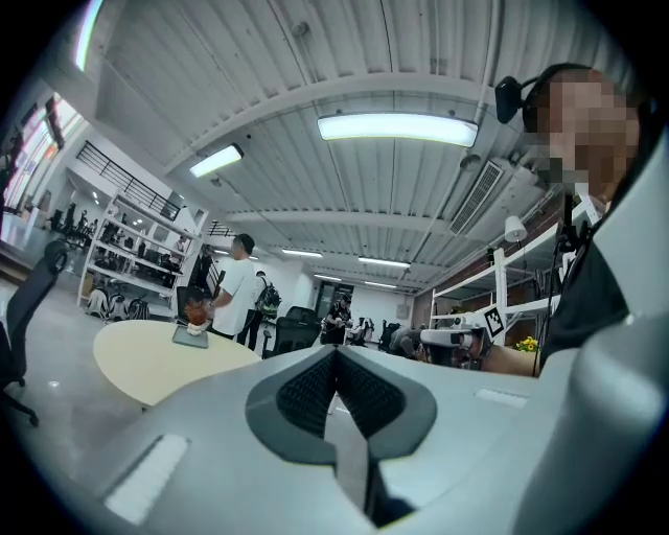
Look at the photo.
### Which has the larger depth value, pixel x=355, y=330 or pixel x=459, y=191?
Pixel x=355, y=330

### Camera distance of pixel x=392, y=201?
2.17 m

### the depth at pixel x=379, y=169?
1.71 m

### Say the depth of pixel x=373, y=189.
2.07 m

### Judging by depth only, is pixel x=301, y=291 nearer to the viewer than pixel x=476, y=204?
No

